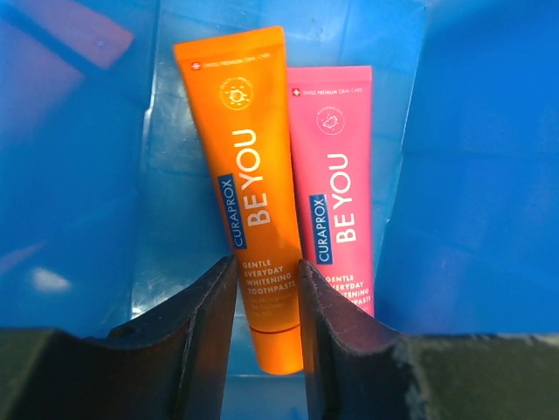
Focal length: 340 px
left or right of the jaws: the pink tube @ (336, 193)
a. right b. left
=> a.
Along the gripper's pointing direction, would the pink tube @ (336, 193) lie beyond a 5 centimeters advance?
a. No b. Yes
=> a.
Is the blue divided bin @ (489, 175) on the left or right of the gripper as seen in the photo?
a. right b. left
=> a.
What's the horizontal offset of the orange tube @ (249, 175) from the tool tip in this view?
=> 0.6 centimeters left
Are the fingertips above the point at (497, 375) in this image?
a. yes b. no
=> a.
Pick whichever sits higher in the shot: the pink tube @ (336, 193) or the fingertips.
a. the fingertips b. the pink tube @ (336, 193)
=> b.
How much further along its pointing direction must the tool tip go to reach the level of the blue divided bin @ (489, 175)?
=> 1.2 centimeters
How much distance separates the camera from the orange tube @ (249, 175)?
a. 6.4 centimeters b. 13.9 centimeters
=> b.
